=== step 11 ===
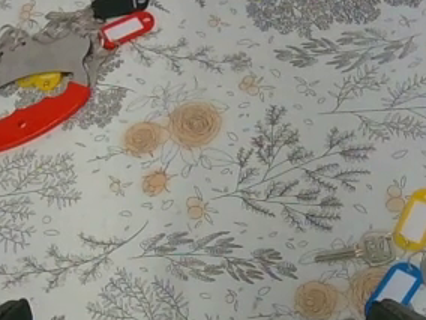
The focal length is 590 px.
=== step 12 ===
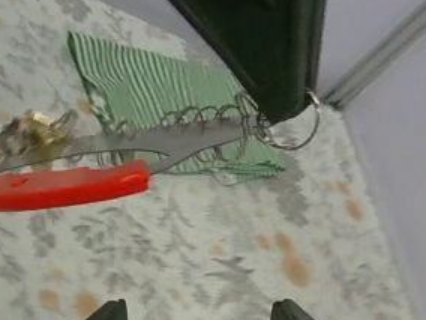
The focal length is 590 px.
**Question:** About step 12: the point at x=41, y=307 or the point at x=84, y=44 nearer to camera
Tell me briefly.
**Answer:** The point at x=41, y=307, it seems.

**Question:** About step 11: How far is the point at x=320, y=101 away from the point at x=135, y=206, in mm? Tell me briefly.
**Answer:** ~158 mm

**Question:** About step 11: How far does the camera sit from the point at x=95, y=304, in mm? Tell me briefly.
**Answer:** 396 mm or so.

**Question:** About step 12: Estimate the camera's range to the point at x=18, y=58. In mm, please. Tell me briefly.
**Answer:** Around 652 mm.

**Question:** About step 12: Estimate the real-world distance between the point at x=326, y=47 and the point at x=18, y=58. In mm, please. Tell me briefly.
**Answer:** Estimated: 574 mm.

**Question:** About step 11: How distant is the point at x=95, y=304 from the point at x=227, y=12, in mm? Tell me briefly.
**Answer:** approx 257 mm

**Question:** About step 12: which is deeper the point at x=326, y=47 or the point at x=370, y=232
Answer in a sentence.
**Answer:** The point at x=326, y=47 is the farther one.

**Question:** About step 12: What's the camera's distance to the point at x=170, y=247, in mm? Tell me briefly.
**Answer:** Close to 616 mm.

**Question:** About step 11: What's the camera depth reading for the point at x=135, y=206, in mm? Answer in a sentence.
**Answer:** I'd say 426 mm.

